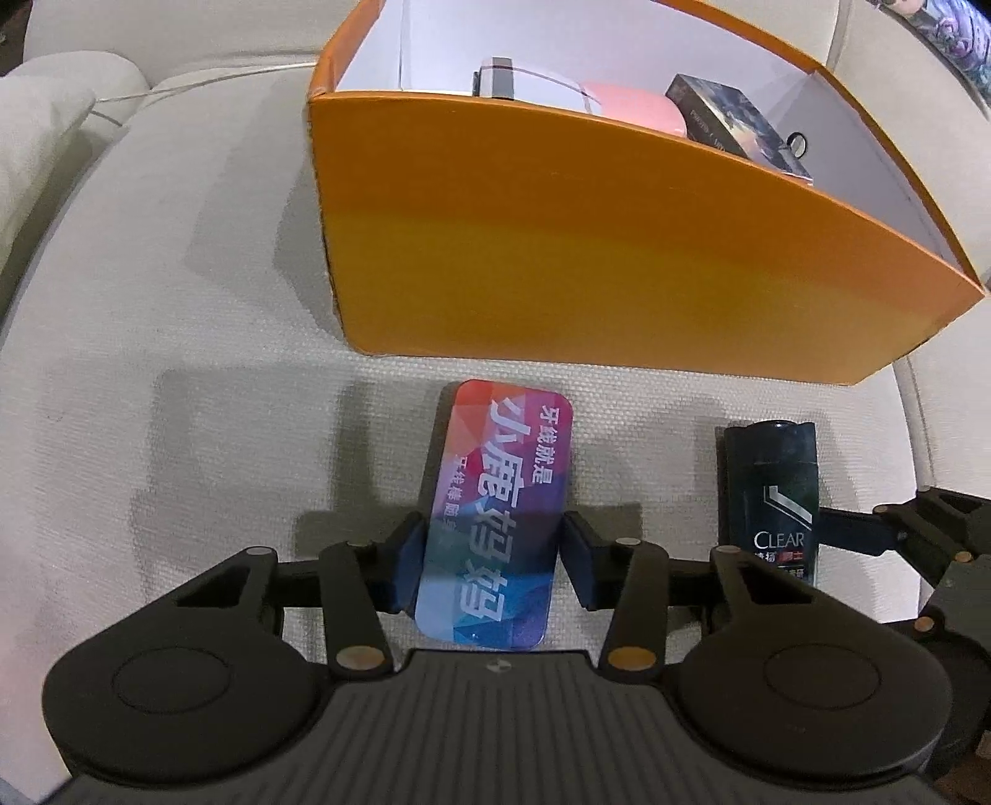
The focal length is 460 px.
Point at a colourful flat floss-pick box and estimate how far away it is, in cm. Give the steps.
Position in the image: (502, 514)
Edge pixels: (433, 505), (556, 526)
Size in pixels = √((556 − 433)² + (526 − 505)²) = 125 px
True size ≈ 3.9 cm
Depth = focal length × true size / size in pixels = 460 × 3.9 / 125 = 14.4 cm
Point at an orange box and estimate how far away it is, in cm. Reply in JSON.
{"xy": [619, 247], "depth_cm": 12.1}
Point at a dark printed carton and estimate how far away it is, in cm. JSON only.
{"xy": [736, 117], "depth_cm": 18.8}
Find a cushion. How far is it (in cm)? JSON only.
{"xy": [185, 309], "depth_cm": 15.7}
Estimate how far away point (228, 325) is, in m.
0.16
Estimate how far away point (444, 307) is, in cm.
14.5
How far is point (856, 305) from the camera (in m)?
0.15
